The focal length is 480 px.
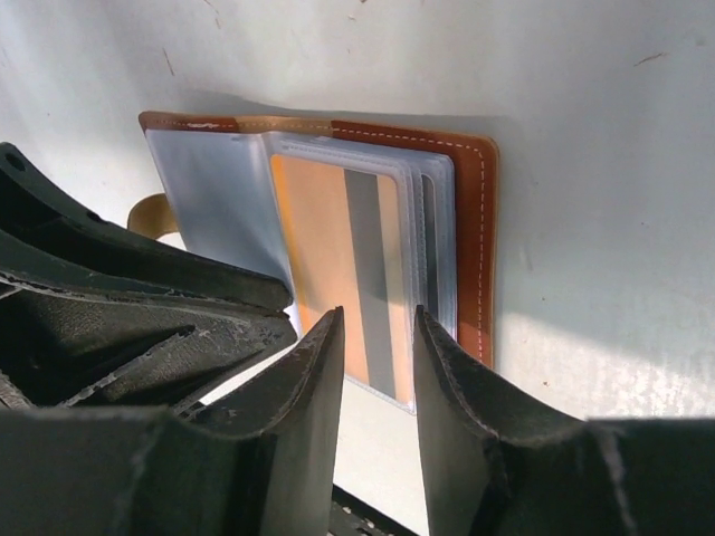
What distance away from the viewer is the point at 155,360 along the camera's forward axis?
17.2cm

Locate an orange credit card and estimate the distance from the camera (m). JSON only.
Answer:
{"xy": [324, 257], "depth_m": 0.168}

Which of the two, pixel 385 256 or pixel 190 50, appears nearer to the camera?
pixel 385 256

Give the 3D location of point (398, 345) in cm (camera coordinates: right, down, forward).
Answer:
(1.4, 2.6, 16.2)

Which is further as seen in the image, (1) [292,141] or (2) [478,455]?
(1) [292,141]

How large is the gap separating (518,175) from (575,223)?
1.9 cm

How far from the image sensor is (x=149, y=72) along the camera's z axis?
21.0cm

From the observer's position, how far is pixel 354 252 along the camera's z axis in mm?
157

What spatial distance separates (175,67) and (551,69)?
153mm

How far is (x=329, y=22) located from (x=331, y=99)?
0.022 metres

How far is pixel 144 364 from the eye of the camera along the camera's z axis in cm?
17.1

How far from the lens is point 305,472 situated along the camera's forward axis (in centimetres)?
7.3

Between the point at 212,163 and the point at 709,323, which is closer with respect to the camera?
the point at 709,323

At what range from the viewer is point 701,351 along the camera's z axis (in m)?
0.112

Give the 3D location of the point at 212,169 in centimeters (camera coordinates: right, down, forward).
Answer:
(-5.6, -3.8, 18.9)

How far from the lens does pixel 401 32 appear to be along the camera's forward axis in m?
0.126

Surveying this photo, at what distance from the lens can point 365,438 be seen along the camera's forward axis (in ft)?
0.781

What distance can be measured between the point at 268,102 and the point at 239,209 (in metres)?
0.044
